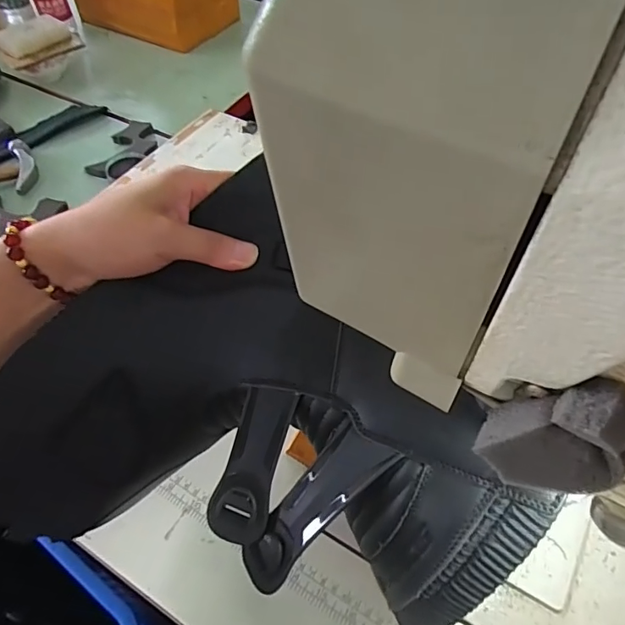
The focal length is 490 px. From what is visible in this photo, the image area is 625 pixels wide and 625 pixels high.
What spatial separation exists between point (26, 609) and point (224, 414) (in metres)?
0.49

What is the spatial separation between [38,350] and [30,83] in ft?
2.77

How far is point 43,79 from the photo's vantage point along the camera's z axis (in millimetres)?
916

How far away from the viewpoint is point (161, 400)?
1.039ft

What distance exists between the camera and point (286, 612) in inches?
15.17

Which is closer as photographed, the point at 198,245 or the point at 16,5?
the point at 198,245

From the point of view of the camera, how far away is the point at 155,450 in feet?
1.10

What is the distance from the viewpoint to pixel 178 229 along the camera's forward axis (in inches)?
11.22

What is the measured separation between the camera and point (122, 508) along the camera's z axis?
0.37 metres

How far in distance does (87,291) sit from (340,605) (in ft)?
0.97

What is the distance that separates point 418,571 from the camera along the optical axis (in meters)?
0.26

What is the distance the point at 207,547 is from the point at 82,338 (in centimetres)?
21.3

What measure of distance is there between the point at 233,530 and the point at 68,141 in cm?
77.7

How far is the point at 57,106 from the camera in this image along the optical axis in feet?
3.06

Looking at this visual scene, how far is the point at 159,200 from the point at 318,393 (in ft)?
0.47

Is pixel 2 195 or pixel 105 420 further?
pixel 2 195

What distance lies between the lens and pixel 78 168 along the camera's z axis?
812 millimetres

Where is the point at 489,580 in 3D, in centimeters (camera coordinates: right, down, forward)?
(8.8, 13.3, 24.9)

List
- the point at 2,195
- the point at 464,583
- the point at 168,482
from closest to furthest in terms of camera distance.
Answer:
the point at 464,583 < the point at 168,482 < the point at 2,195

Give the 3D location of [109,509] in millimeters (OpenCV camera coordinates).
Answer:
(-141, 137, 355)

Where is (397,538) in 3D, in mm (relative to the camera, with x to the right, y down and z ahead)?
(46, 120, 268)

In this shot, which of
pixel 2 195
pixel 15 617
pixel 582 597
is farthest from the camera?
pixel 2 195

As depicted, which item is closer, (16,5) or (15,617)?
(15,617)
